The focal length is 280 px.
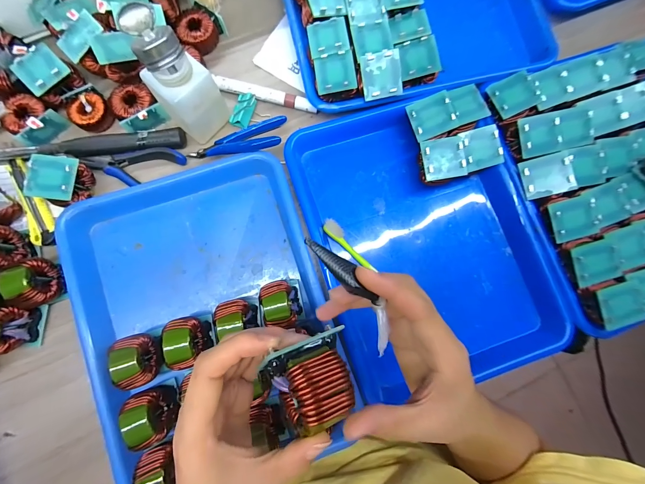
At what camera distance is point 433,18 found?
0.412 m

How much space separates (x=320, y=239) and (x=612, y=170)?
38.5cm

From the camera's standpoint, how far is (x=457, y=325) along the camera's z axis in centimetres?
33.3

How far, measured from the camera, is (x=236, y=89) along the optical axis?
35.4cm

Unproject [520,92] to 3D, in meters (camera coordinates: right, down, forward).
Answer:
(0.236, -0.178, 0.335)

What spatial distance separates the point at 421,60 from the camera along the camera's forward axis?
12.89 inches

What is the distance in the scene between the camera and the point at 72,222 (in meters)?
0.301

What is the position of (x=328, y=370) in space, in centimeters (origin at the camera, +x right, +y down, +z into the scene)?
(0.3, 6.8, 14.9)

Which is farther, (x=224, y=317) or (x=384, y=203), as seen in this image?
(x=384, y=203)

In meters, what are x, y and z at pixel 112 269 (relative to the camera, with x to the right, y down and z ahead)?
(-0.238, 0.031, 0.318)

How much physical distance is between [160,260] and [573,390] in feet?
4.955

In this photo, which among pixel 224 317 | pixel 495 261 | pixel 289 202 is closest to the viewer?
pixel 224 317

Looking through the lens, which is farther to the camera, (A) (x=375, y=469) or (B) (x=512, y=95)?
(B) (x=512, y=95)

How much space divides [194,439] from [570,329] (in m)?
0.382

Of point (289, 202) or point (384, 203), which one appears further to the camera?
point (384, 203)

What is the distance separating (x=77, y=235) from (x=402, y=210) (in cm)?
36.9

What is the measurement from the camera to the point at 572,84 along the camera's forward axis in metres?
0.345

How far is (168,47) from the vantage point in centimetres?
25.4

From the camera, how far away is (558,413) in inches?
48.03

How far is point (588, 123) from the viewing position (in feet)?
1.092

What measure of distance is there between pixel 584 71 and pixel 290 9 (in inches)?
14.78

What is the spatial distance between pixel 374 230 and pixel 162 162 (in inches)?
10.98

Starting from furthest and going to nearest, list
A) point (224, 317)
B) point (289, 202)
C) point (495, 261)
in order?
point (495, 261)
point (289, 202)
point (224, 317)
